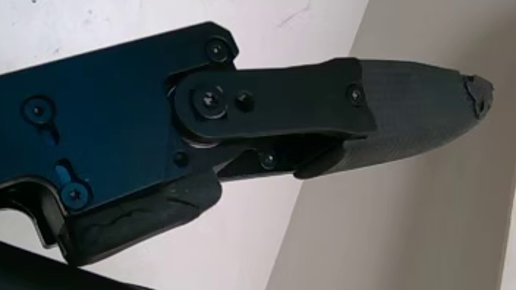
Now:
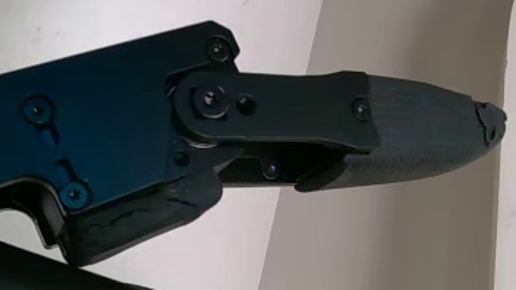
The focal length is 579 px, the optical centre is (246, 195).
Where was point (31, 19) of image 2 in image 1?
out of view
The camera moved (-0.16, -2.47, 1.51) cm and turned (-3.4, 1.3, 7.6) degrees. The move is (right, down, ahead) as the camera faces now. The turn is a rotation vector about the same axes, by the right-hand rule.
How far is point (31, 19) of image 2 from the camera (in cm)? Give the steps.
In image 1: out of view, so can't triangulate
Estimated depth ~ 30.2 cm
